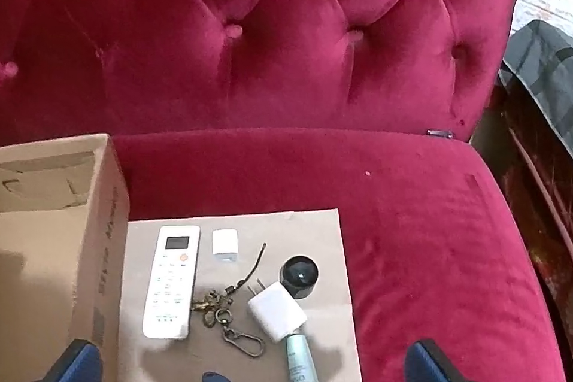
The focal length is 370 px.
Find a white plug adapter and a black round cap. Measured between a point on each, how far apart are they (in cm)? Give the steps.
White plug adapter: pixel (278, 310), depth: about 36.2 cm
Black round cap: pixel (300, 277), depth: about 37.0 cm
Offset in the image plane: about 3.9 cm
Depth offset = 37.0 - 36.2 = 0.8 cm
Straight-line distance = sqrt(offset in the image plane^2 + depth offset^2) = sqrt(3.9^2 + 0.8^2) = 4.0 cm
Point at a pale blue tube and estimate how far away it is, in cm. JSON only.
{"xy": [303, 378], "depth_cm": 33.2}
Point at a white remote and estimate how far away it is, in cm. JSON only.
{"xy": [172, 282], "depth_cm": 37.8}
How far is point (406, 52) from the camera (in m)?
0.471
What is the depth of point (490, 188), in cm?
49.8
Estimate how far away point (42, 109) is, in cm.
49.9
